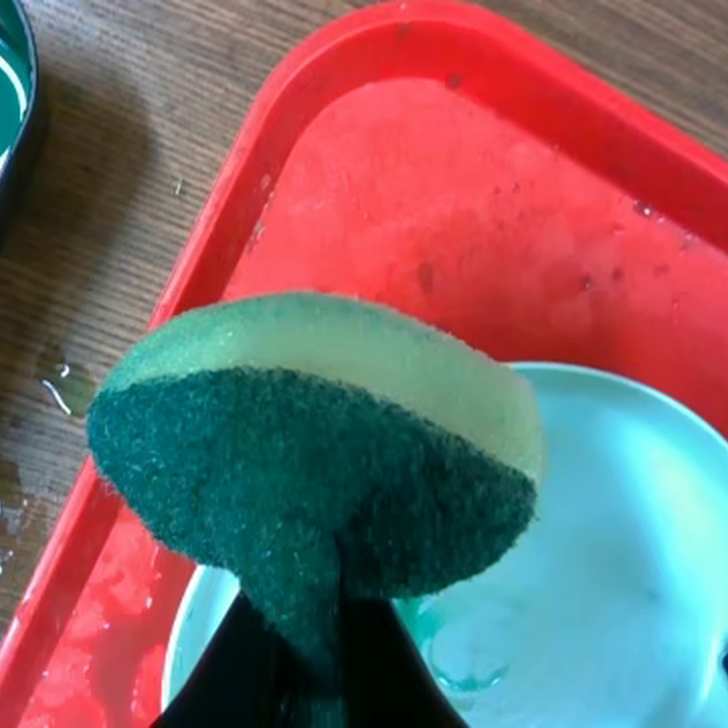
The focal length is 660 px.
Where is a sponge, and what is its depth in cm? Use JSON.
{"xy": [316, 437], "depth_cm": 7.0}
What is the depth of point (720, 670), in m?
0.209
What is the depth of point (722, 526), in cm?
19.6
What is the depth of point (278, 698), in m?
0.073
